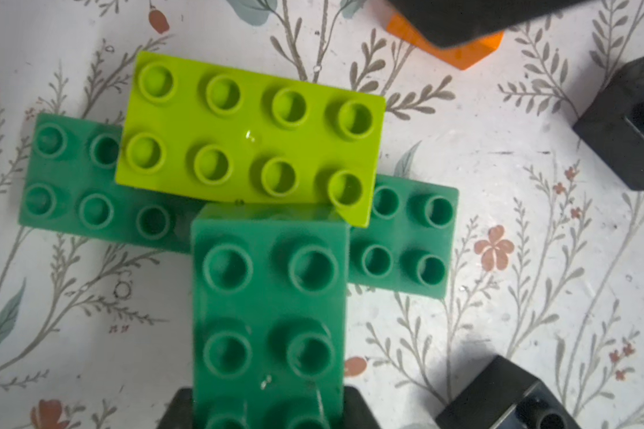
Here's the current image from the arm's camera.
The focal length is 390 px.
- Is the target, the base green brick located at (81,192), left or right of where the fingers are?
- left
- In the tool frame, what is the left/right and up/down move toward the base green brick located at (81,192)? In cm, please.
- left: 5.8 centimeters, up: 3.3 centimeters
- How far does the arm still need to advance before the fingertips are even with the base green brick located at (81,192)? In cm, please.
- 4.3 centimeters
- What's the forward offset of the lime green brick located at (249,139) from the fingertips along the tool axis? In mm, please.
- 26 millimeters
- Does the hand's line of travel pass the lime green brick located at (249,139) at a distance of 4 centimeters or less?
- no
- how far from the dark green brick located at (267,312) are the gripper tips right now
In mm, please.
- 34 millimeters
